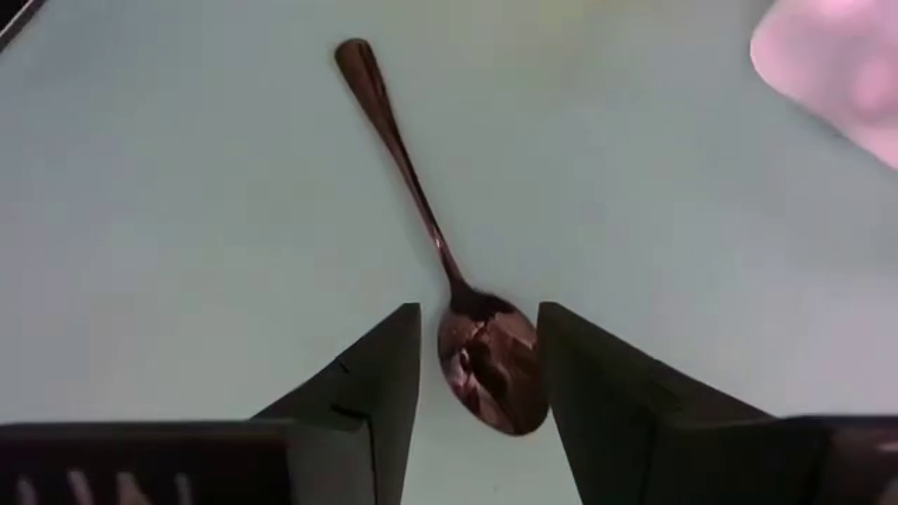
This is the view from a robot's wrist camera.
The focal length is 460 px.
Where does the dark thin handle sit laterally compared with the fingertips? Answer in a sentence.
The side offset from the fingertips to the dark thin handle works out to 1.9 inches left.
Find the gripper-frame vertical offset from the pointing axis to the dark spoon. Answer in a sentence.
In the eye-in-hand camera, the up/down gap between the gripper's aim and the dark spoon is 1.5 inches down.
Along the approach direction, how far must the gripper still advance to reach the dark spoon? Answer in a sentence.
The axial distance from the jaws to the dark spoon is 2.5 inches.
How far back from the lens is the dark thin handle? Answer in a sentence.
In this image, the depth of the dark thin handle is roughly 7.7 inches.
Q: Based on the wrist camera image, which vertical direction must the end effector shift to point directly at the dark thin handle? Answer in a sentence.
Seen from the hand camera, aiming at the dark thin handle calls for a shift up.
